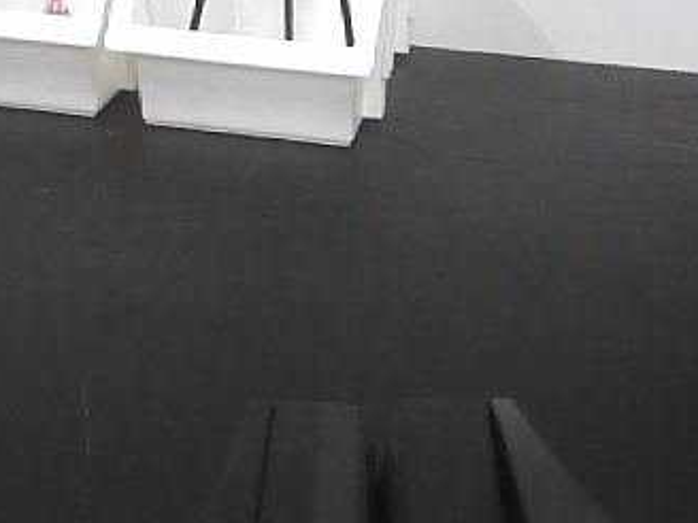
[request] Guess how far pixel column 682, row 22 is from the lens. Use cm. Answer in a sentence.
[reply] The range from the camera to pixel column 682, row 22 is 78.4 cm.
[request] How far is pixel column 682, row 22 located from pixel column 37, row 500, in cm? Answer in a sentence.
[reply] In the real scene, pixel column 682, row 22 and pixel column 37, row 500 are separated by 60.8 cm, point to point.
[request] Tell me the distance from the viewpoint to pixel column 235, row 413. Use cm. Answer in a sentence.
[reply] The estimated depth of pixel column 235, row 413 from the camera is 41.2 cm.
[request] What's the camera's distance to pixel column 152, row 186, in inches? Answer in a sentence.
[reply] Pixel column 152, row 186 lies at roughly 22.1 in from the camera.
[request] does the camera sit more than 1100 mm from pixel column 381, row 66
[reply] No
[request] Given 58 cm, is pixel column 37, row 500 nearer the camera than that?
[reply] Yes
